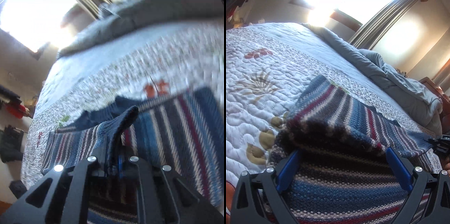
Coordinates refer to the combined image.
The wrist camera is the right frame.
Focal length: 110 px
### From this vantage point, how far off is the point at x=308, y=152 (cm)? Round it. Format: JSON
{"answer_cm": 11}

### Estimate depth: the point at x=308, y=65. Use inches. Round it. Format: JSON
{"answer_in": 13}

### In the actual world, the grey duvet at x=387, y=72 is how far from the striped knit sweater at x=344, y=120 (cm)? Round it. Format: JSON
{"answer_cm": 76}

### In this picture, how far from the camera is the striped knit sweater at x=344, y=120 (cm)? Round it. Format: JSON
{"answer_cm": 14}

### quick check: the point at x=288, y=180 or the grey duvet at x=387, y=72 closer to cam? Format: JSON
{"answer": "point at x=288, y=180"}

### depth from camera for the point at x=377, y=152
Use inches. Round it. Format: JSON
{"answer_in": 5}

